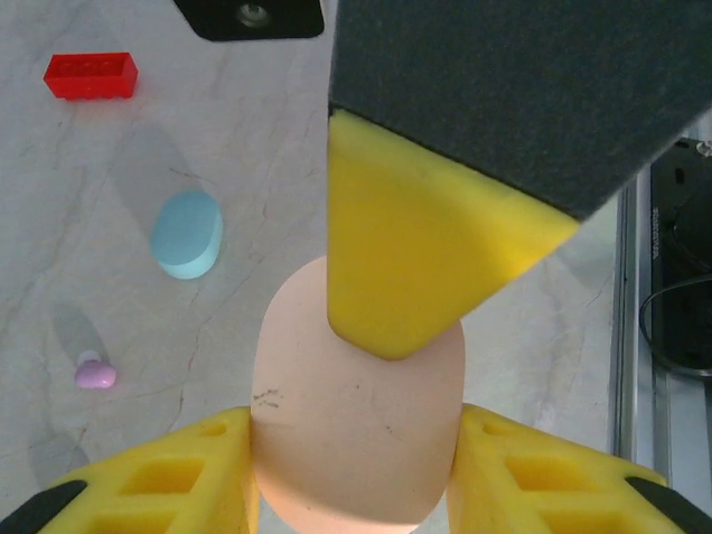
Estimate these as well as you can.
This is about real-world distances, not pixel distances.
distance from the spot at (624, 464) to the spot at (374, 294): 4.5cm
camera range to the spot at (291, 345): 8.2cm
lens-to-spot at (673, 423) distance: 25.1cm
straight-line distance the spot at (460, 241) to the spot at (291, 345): 4.1cm
